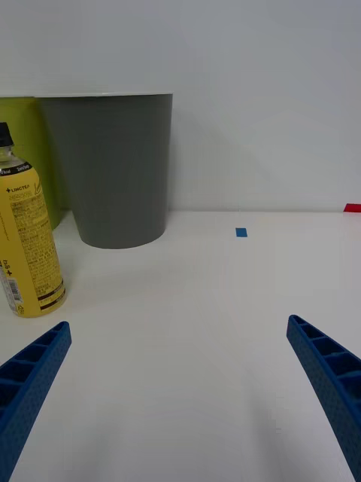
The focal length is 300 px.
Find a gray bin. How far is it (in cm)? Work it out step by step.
Pixel: (113, 169)
Edge pixels: (104, 95), (109, 248)
Span in pixels = sqrt((109 - 104)^2 + (248 - 95)^2) = 153 px
Actual span ≈ 22.8 cm
Distance = focal length * actual span / span in pixels = 300 * 22.8 / 153 = 44.7 cm
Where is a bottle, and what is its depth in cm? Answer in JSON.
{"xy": [25, 241], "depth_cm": 29.6}
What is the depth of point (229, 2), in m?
0.47
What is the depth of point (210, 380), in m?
0.26
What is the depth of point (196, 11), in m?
0.47
